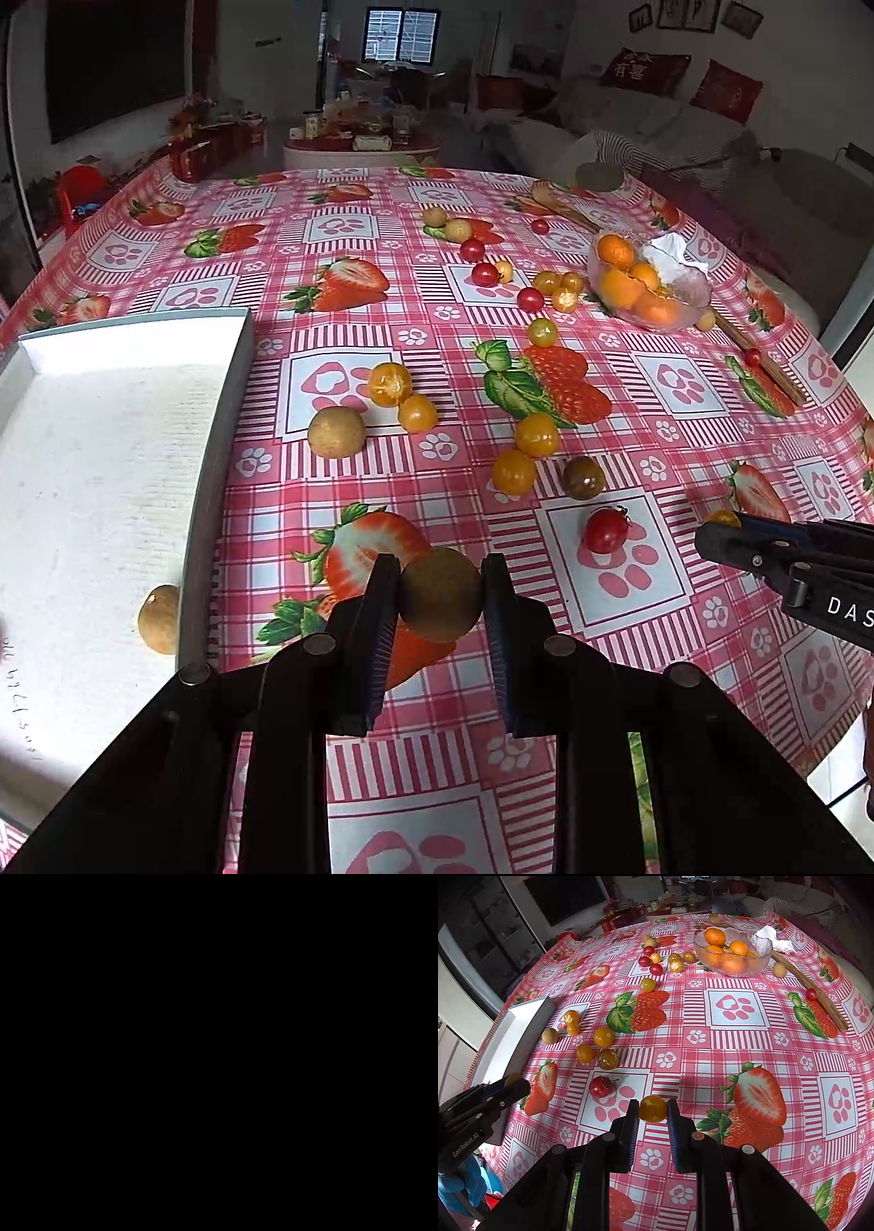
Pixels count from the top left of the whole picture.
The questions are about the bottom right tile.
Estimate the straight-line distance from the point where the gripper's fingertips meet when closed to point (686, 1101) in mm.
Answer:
31

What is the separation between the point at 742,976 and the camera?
188 mm

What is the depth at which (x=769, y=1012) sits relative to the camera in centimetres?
15.9

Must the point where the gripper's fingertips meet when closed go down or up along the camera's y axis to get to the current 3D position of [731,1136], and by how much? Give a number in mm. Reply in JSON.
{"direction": "down", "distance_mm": 24}

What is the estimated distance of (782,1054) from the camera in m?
0.133

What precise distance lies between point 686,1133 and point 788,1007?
0.681 feet

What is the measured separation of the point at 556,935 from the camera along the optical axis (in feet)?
5.294

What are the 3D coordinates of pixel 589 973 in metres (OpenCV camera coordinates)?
(-0.141, -0.201, 0.322)

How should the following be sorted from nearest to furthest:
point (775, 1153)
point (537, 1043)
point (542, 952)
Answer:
point (775, 1153) → point (537, 1043) → point (542, 952)

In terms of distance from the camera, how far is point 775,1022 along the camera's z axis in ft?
0.496

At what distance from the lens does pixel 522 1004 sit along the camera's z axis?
0.293 m

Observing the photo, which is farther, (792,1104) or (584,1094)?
(584,1094)

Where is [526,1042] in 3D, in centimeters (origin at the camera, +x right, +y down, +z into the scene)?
(-21.3, -3.4, 22.4)

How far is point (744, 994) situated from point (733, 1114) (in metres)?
0.154

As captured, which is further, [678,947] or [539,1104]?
[678,947]

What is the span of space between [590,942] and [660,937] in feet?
1.076

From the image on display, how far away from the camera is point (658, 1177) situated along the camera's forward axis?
0.375ft

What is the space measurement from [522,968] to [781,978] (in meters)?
2.132

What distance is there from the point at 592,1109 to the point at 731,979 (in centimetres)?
24.7

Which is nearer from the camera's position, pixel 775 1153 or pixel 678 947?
pixel 775 1153

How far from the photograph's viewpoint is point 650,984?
212 mm

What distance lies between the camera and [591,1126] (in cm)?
15.1

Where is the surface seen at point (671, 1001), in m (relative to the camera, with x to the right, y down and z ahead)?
(0.025, -0.079, 0.205)

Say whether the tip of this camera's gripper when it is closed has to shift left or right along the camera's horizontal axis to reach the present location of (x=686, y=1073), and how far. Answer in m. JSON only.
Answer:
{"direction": "right", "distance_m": 0.031}

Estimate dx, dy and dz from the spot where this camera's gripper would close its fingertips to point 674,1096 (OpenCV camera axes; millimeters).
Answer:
(19, -6, 17)

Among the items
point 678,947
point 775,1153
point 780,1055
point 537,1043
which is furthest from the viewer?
point 678,947

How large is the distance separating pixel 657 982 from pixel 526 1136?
0.957 ft
